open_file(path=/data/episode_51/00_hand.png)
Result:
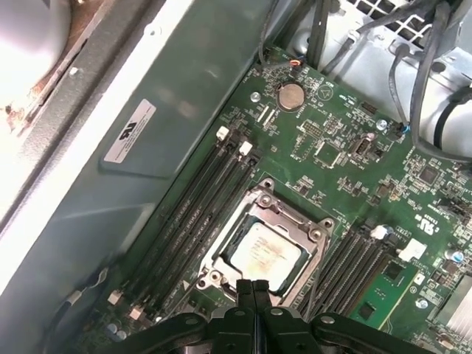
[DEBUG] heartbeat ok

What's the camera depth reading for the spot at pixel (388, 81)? 23.4cm
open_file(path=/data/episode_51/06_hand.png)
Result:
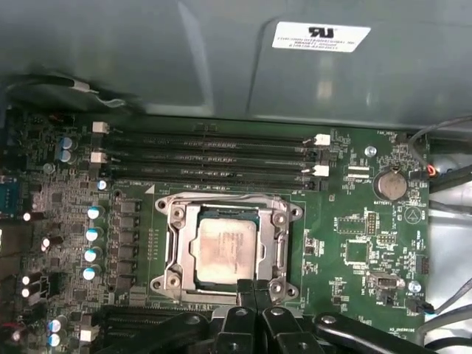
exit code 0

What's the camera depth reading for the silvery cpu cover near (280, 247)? 19.8cm
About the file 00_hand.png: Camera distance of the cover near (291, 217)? 22.3cm
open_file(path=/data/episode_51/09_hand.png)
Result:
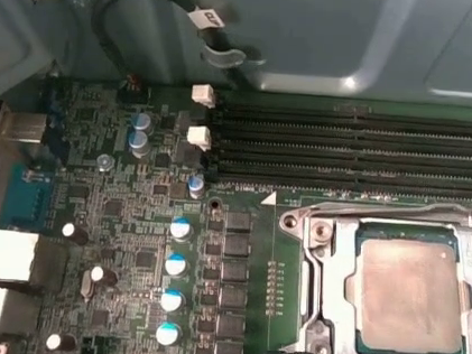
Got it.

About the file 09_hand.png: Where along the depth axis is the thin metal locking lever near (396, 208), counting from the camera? 18.4cm
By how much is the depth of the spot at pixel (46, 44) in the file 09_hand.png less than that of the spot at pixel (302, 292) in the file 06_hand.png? 4.8cm
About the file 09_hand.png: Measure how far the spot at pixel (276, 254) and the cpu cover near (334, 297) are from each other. 2.9cm
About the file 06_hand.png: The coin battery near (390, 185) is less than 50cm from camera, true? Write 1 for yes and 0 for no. 1
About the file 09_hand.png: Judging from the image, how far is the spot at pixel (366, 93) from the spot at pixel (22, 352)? 18.0cm
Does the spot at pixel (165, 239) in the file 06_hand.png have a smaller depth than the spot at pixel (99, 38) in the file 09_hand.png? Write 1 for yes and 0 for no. 0
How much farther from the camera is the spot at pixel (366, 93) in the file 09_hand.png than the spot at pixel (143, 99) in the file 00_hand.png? 9.0cm
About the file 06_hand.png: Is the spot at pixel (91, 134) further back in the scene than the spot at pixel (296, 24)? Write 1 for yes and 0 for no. 1
